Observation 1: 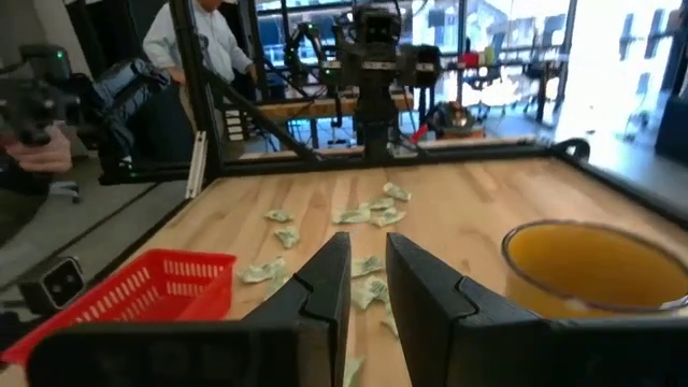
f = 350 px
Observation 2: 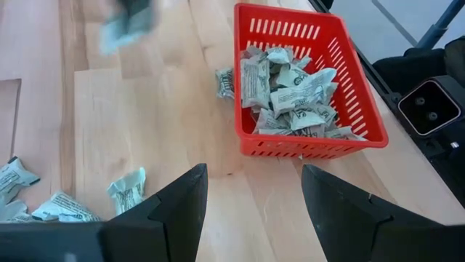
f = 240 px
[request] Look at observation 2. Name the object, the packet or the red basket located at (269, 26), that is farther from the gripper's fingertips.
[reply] red basket
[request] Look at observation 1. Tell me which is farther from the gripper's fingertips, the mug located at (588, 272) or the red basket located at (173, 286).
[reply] red basket
